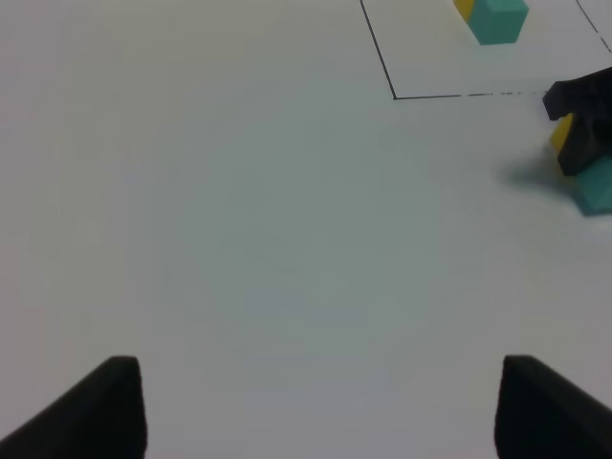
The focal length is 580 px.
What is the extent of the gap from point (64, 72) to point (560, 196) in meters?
0.440

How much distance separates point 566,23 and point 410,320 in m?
0.424

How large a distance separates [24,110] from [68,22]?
127mm

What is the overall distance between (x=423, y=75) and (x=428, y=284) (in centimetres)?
23.8

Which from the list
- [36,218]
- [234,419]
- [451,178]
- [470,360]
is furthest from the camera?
[451,178]

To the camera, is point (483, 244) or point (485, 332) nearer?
point (485, 332)

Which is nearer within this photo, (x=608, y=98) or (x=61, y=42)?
(x=608, y=98)

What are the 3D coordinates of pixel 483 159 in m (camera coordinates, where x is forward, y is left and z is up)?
(0.493, -0.150, 0.057)

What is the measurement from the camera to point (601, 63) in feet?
1.933

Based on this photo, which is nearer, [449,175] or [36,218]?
[36,218]

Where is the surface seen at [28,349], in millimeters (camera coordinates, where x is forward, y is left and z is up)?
(363, 171, -76)

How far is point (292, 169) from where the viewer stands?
1.545 feet

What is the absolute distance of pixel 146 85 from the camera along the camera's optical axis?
523 mm

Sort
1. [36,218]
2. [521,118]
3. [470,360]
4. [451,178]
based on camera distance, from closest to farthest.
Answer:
[470,360], [36,218], [451,178], [521,118]

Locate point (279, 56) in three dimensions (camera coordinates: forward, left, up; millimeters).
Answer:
(560, 24, 163)

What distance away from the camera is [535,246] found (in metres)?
0.438

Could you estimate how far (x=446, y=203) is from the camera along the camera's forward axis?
1.507 ft

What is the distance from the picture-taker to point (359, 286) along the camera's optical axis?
0.406 metres

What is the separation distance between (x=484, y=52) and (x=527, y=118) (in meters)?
0.098

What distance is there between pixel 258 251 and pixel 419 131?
19.0cm

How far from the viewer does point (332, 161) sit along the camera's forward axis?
0.480 m

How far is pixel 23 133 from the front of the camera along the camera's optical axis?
0.477 metres

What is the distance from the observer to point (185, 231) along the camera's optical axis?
42.6 centimetres
